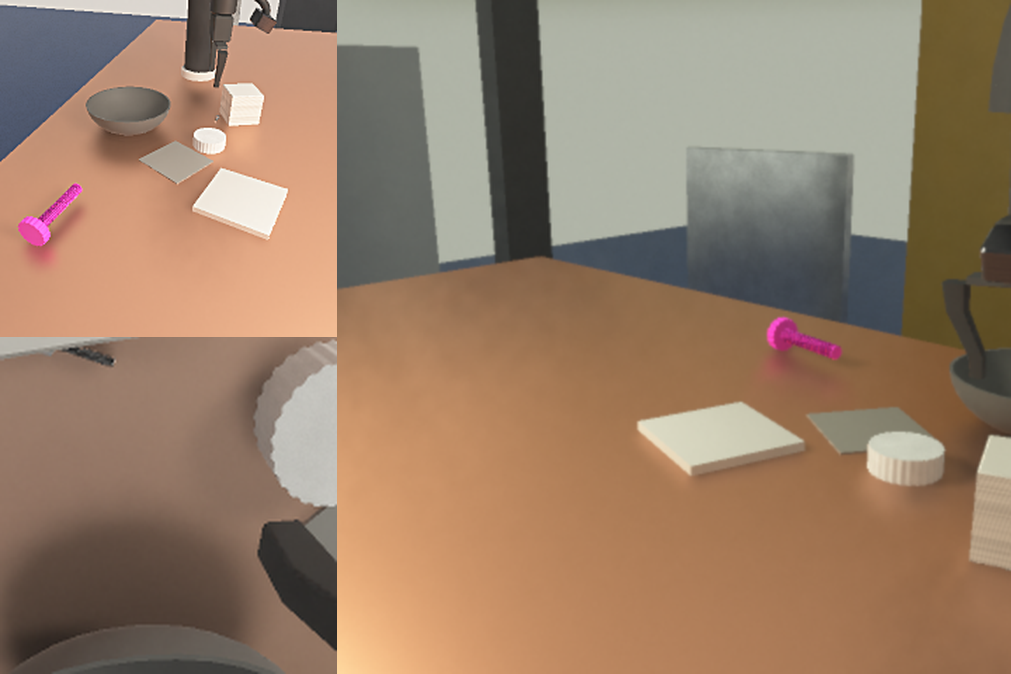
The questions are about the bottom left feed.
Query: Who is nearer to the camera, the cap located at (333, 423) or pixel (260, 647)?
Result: The cap located at (333, 423) is closer to the camera.
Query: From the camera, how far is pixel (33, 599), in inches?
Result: 9.3 in or so.
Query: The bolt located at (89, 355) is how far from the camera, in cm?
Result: The bolt located at (89, 355) sits about 17.5 cm away.
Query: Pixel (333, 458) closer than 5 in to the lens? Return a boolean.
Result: false
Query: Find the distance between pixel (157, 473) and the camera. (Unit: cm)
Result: The depth is 21.0 cm.
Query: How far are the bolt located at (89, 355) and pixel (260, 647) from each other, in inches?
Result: Close to 6.8 in.
